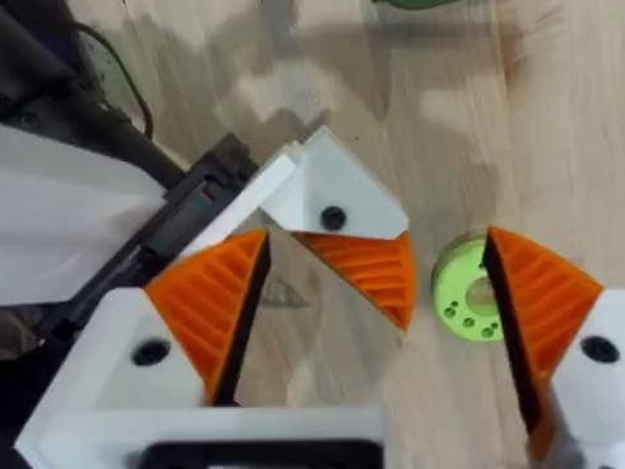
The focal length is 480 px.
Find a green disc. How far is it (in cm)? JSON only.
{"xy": [464, 295], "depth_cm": 38.6}
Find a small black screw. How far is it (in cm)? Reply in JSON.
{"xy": [151, 351], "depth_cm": 11.8}
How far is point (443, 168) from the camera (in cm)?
36.8
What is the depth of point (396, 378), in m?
0.44
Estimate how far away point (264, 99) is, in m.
0.35
